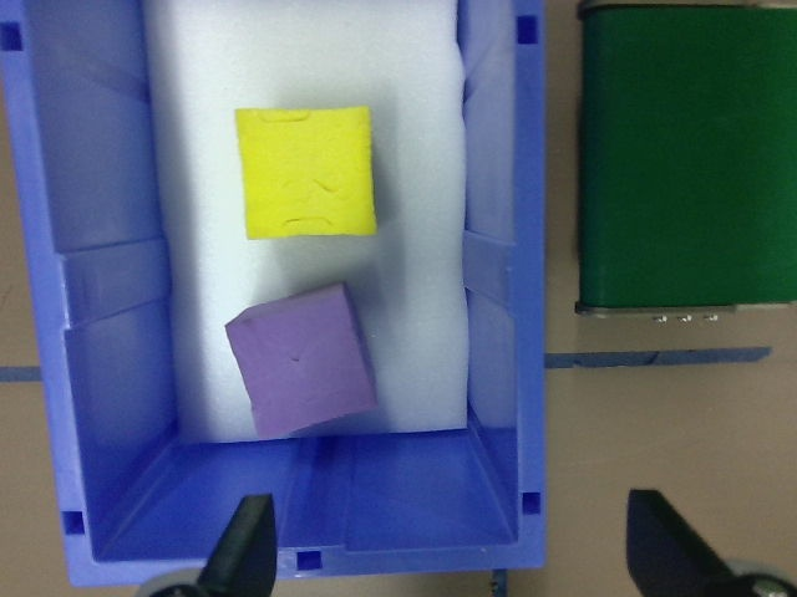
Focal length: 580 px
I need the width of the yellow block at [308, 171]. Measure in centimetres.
6cm
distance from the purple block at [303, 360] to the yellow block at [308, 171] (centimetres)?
9cm
